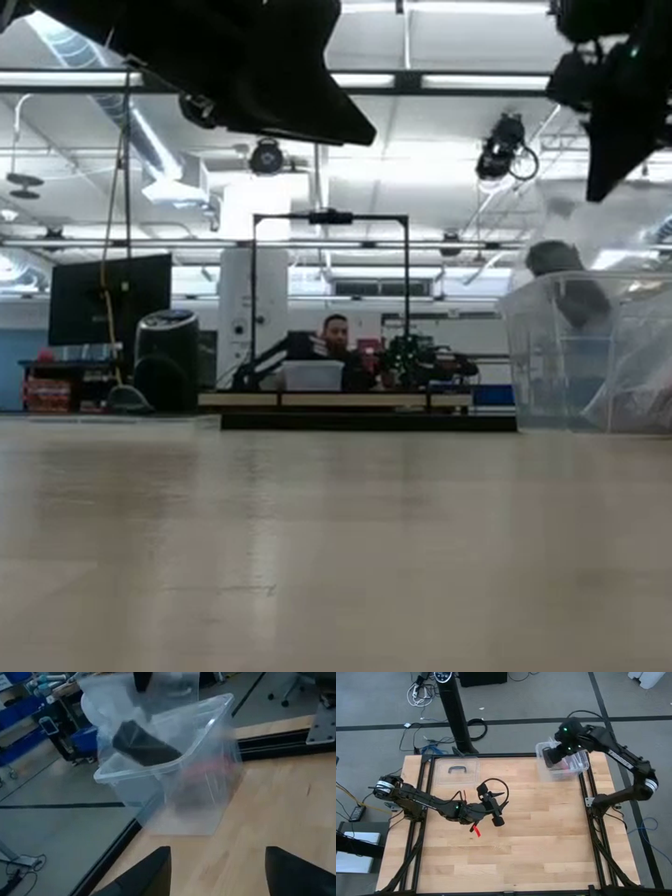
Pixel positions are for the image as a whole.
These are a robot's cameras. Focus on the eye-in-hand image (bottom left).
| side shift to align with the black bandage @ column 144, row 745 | left by 8 centimetres |
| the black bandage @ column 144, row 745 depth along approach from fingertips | 30 centimetres |
